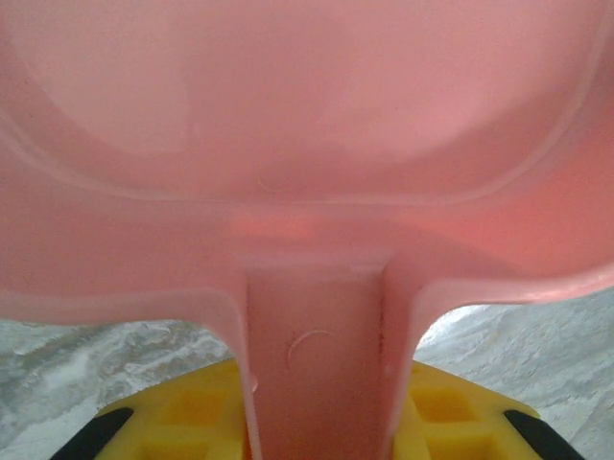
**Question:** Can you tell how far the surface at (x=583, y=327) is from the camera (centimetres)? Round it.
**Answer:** ~28cm

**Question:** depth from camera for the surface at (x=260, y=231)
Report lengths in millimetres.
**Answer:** ~68mm

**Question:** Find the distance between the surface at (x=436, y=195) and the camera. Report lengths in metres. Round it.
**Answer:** ~0.08m

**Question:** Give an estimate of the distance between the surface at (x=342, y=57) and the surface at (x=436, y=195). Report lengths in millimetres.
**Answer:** ~34mm

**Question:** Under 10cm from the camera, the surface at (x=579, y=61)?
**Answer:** yes

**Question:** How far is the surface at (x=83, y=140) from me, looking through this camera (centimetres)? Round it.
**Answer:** ~7cm

